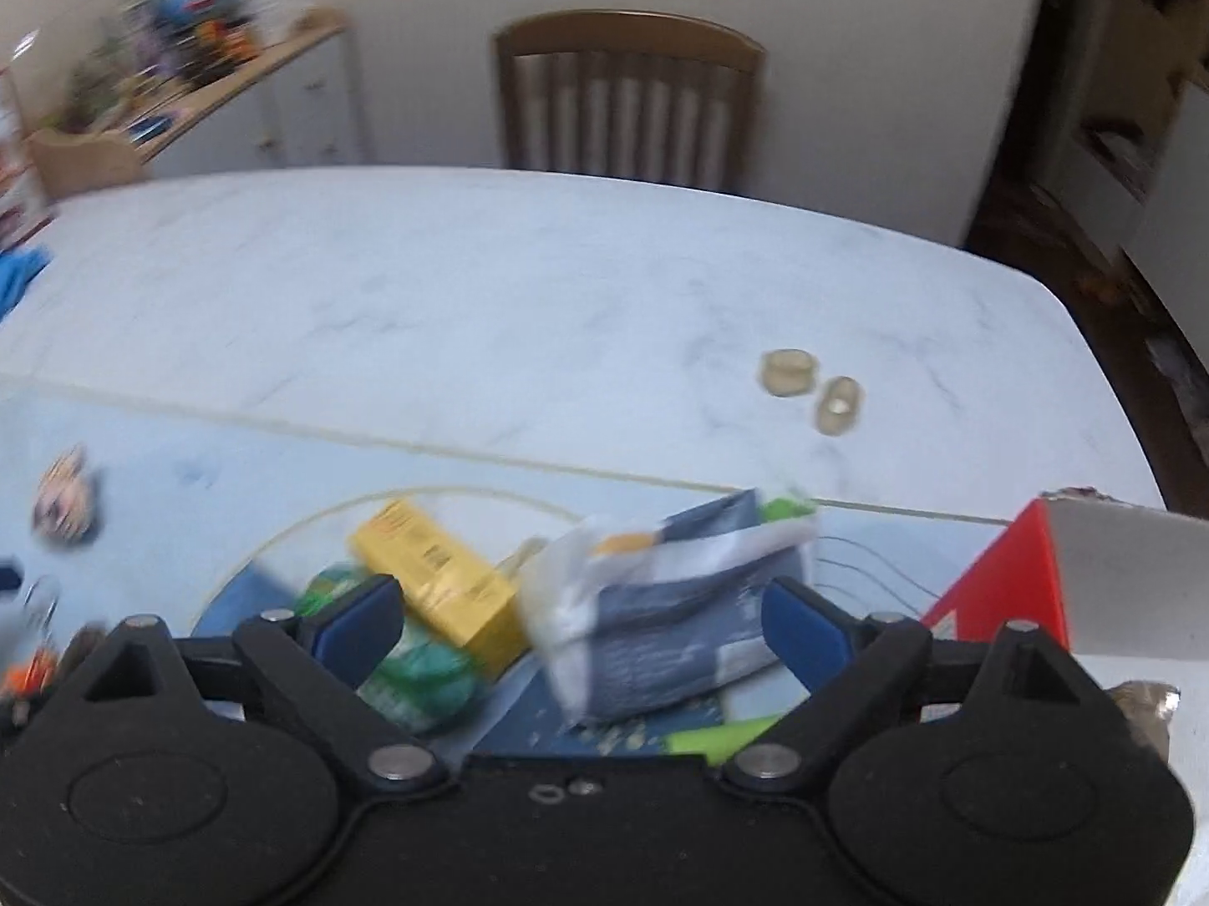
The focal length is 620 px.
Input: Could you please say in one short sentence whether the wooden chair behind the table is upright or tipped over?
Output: The wooden chair is standing upright.
Input: longest dimension the yellow box at column 441, row 579
Output: Approximately 8.4 centimetres
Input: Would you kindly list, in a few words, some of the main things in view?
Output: Table, chair, yellow box, crumpled packet, red-and-white box, cabinet
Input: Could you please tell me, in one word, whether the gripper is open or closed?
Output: Open
